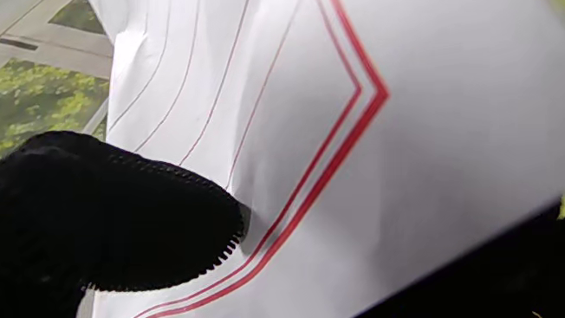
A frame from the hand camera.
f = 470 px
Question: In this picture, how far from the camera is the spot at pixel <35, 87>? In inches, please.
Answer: about 24.4 inches

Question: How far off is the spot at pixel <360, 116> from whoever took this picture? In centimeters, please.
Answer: about 9.3 centimeters

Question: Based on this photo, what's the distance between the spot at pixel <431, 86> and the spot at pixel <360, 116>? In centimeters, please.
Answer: about 1.5 centimeters

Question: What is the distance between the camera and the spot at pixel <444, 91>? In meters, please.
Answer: about 0.083 meters

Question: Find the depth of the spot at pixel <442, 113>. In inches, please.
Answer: about 3.3 inches

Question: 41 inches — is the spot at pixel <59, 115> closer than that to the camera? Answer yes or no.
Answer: yes

